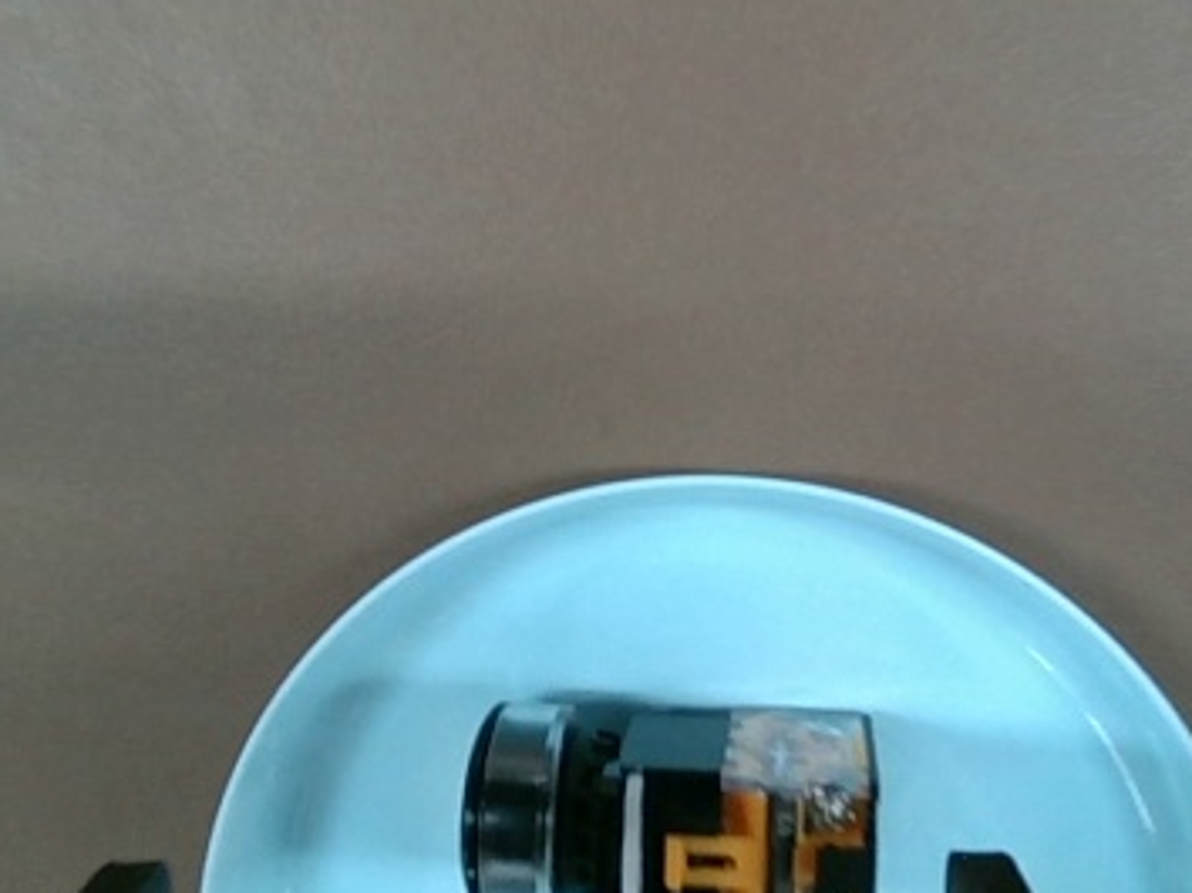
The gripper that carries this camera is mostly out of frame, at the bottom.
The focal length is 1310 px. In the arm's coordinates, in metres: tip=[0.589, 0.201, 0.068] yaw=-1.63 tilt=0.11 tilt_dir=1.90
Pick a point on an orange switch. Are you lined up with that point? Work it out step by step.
Orange switch: pixel (675, 820)
Spot straight below the gripper: (620, 725)
Gap right in the image ≈ 0.011 m
Gap up in the image ≈ -0.010 m
Image right, in the arm's axes = (cos(yaw), sin(yaw)) = (cos(-1.63), sin(-1.63)) = (-0.059, -0.998)
Image up, in the arm's axes = (-sin(yaw), cos(yaw)) = (0.998, -0.059)
Move = gap right × image right + gap up × image up = 0.011 × (-0.059, -0.998) + (-0.010) × (0.998, -0.059) = (-0.011, -0.010) m
New position = tip + move = (0.589, 0.201) + (-0.011, -0.010) = (0.578, 0.191) m
Distance to move = √((-0.011)² + (-0.010)²) = 0.015 m
Lined up (within 0.02 m)? 0.015 < 0.02, so yes
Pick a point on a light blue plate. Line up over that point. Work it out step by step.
Light blue plate: pixel (321, 864)
Spot straight below the gripper: (620, 725)
Gap right in the image ≈ -0.059 m
Gap up in the image ≈ -0.036 m
Image right, in the arm's axes = (cos(yaw), sin(yaw)) = (cos(-1.63), sin(-1.63)) = (-0.059, -0.998)
Image up, in the arm's axes = (-sin(yaw), cos(yaw)) = (0.998, -0.059)
Move = gap right × image right + gap up × image up = -0.059 × (-0.059, -0.998) + (-0.036) × (0.998, -0.059) = (-0.032, 0.061) m
New position = tip + move = (0.589, 0.201) + (-0.032, 0.061) = (0.557, 0.262) m
Distance to move = √((-0.032)² + 0.061²) = 0.069 m
Lined up to begin with (within 0.02 m)? 0.069 ≥ 0.02, so no
